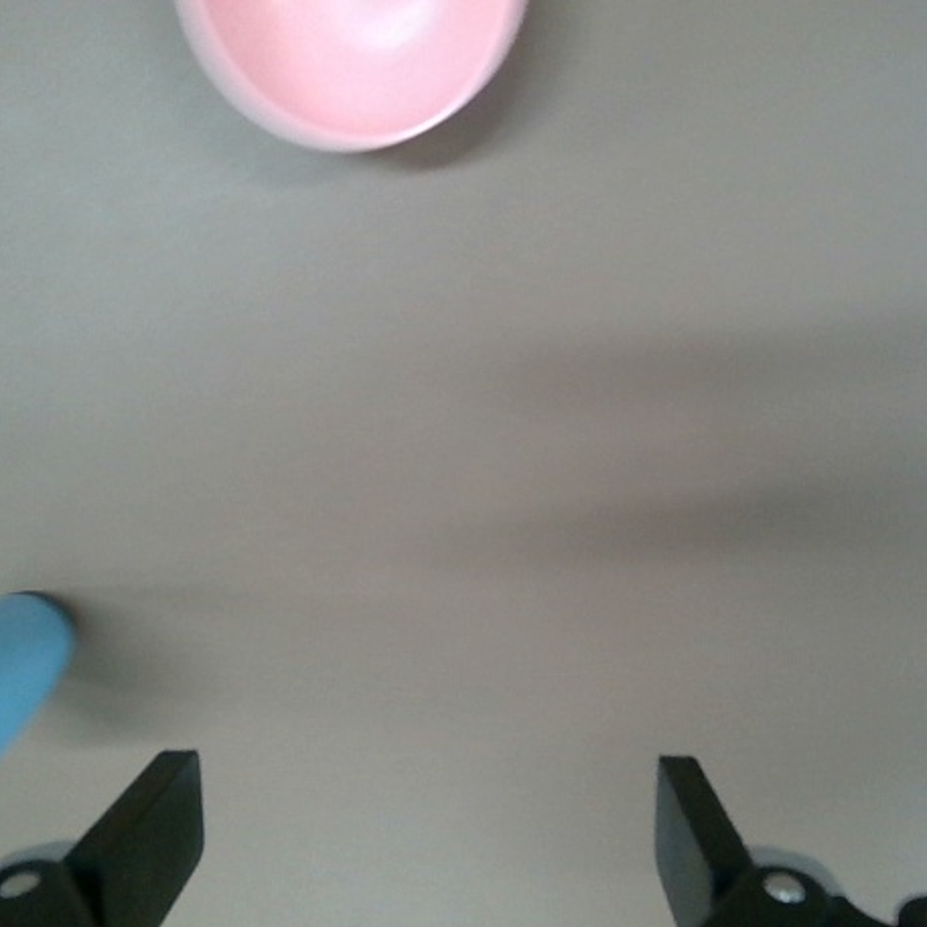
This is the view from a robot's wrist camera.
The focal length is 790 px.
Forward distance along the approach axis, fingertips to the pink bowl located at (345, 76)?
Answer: ~21.8 centimetres
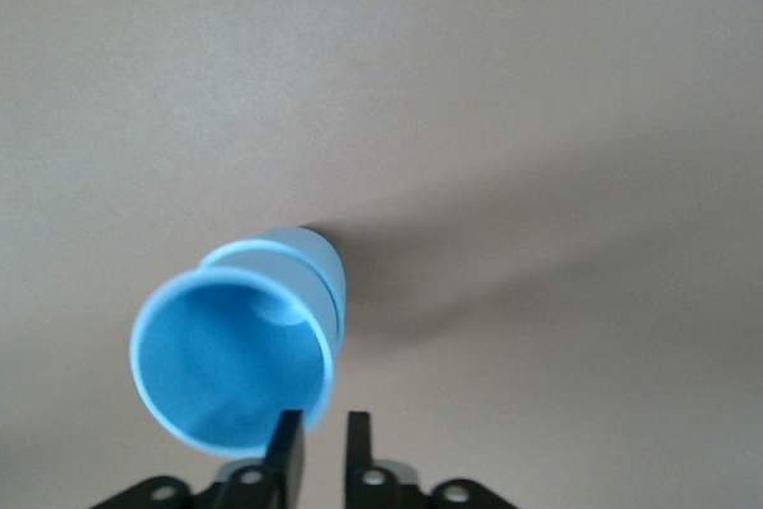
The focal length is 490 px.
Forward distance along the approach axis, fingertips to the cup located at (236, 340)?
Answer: ~10.1 centimetres
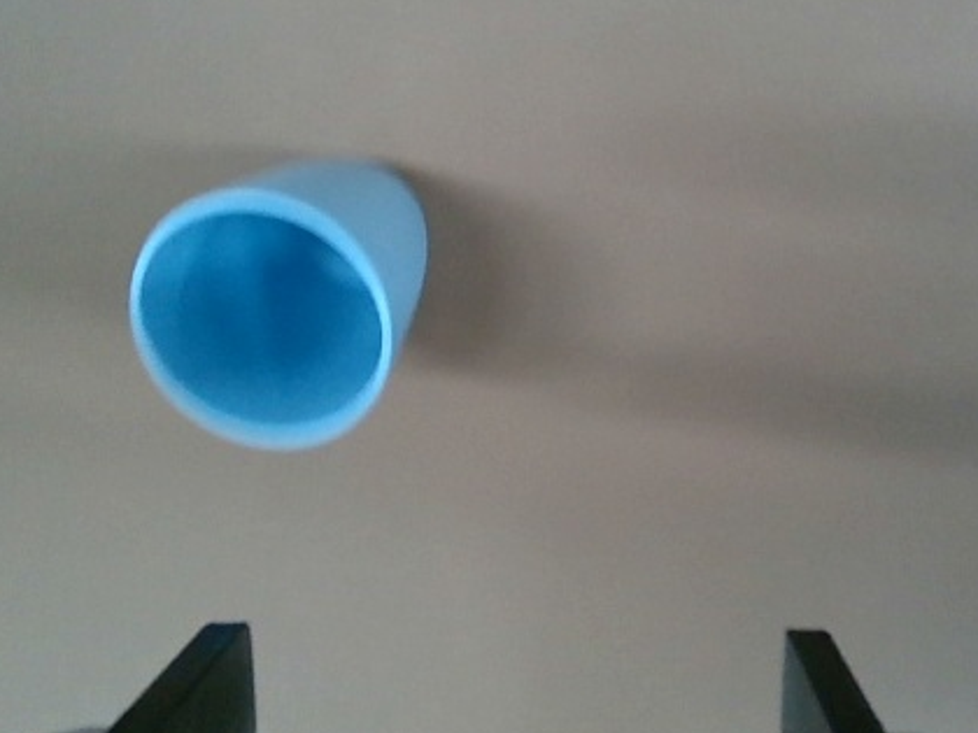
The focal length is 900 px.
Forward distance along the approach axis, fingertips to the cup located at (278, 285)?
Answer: ~18.6 centimetres
